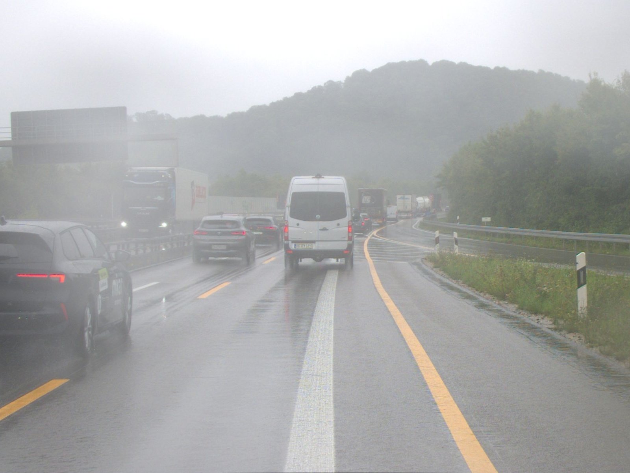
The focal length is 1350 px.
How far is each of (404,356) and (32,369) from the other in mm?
4033

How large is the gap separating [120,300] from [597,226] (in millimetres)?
60668

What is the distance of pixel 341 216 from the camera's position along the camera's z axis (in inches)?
1472

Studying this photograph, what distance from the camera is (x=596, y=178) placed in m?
73.4

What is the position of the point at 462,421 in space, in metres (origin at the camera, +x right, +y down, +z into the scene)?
(1.09, 1.36, 10.01)

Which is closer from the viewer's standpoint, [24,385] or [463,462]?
[463,462]

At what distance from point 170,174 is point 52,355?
5846 centimetres

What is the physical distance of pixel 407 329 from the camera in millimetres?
18151

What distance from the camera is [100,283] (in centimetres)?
1297

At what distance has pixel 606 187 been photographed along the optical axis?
2650 inches

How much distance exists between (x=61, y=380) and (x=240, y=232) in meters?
29.3

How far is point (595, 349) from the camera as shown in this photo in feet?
60.8

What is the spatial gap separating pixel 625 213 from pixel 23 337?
56.3 meters

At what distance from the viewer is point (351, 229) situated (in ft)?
122

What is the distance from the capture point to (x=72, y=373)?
12.8 m

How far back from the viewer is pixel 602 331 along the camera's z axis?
1715 centimetres

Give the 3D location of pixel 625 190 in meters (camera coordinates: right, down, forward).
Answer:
(15.36, -2.24, 66.47)

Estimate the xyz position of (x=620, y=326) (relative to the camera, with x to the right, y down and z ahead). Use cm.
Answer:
(387, 114, 1701)

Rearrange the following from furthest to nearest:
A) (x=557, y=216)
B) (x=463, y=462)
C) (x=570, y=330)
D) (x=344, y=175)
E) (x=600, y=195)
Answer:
(x=557, y=216)
(x=600, y=195)
(x=344, y=175)
(x=570, y=330)
(x=463, y=462)

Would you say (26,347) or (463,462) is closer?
(463,462)

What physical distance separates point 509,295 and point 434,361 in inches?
435

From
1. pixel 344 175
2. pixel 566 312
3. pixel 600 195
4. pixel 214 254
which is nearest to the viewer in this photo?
pixel 566 312

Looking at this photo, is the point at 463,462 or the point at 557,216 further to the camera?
the point at 557,216
